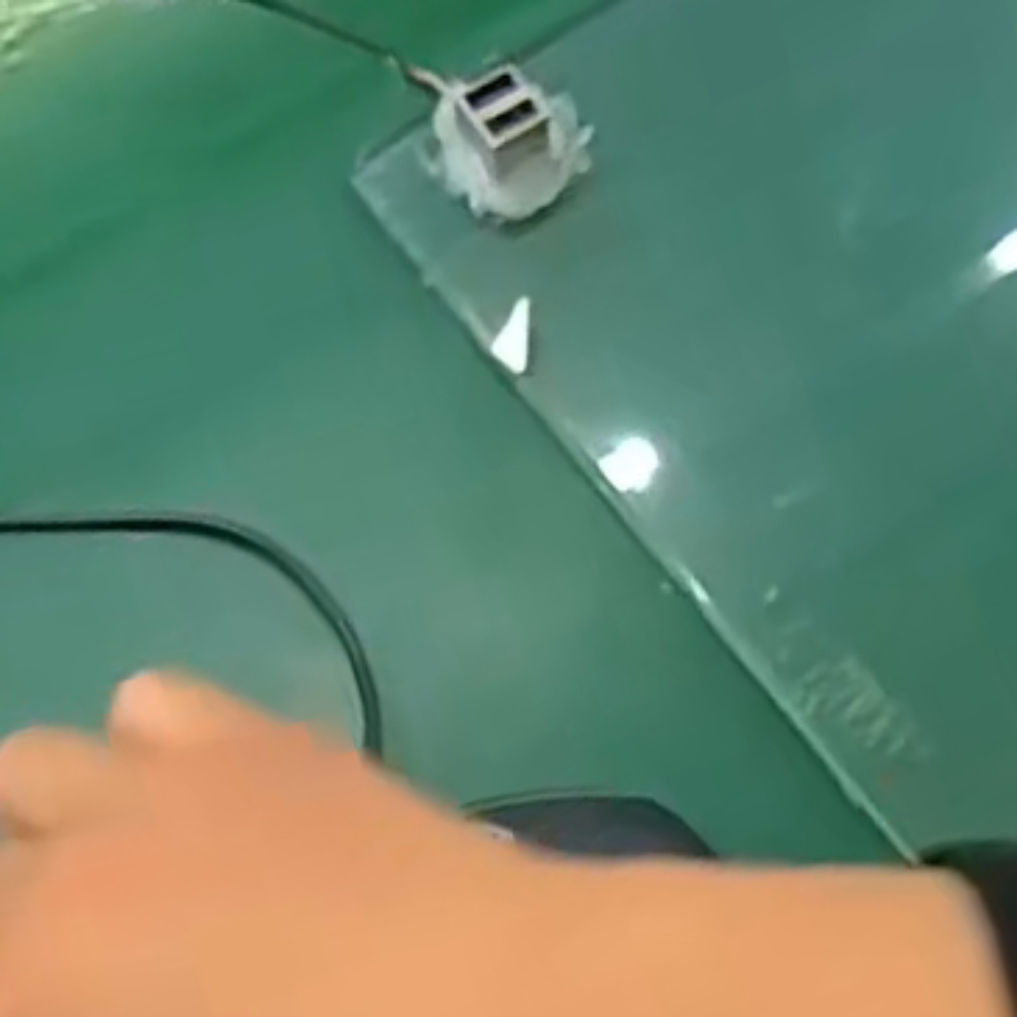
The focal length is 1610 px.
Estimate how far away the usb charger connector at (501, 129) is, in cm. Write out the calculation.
Endpoints: (473, 82), (532, 158)
True size ≈ 2.2 cm
Size in pixels = √((532 − 473)² + (158 − 82)²) = 96 px
Depth = focal length × true size ÷ size in pixels = 1610 × 2.2 ÷ 96 = 36.9 cm
